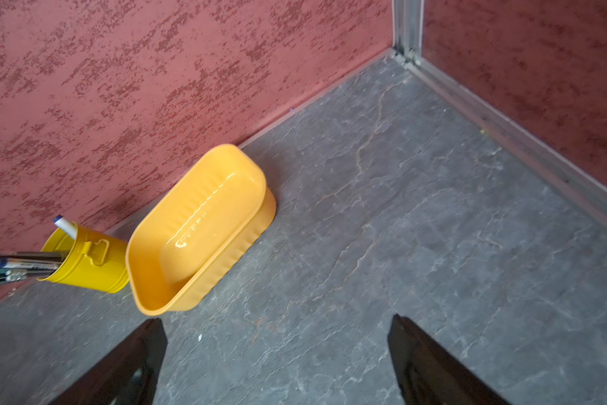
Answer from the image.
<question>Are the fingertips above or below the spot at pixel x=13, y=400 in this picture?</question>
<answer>above</answer>
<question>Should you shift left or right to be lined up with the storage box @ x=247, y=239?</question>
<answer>left</answer>
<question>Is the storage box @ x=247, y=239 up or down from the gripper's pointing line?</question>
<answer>down</answer>
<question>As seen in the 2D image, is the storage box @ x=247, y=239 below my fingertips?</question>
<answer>no</answer>
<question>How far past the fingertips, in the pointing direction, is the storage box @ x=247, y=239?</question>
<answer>approximately 219 mm</answer>
